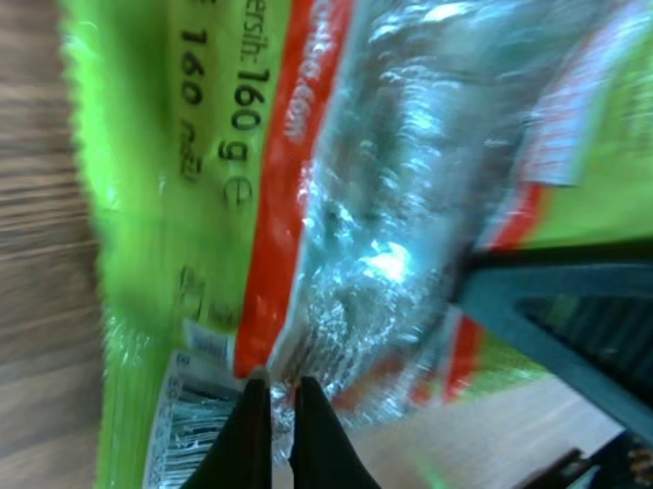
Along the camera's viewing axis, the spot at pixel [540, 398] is 29.0 cm out.
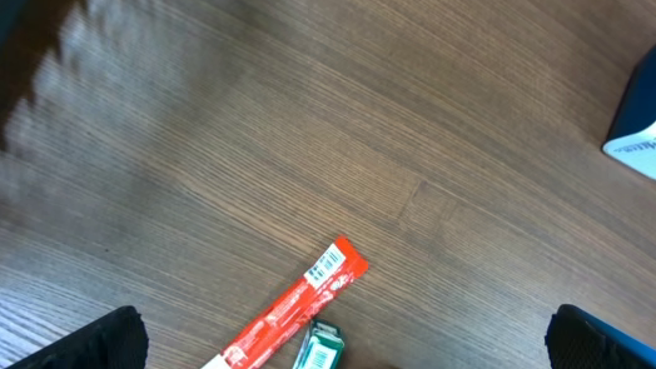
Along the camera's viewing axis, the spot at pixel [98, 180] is 29.0 cm out.
